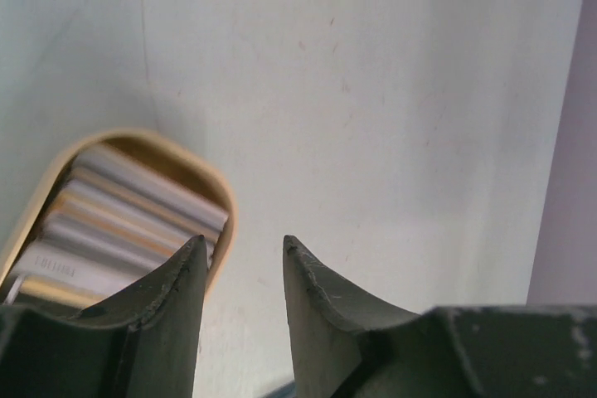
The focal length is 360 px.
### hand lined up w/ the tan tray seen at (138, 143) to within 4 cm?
No

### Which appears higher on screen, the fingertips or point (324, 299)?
The fingertips

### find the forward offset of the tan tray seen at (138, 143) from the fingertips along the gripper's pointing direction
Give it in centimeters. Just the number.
4.9

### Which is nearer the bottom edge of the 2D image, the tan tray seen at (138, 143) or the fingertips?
The fingertips

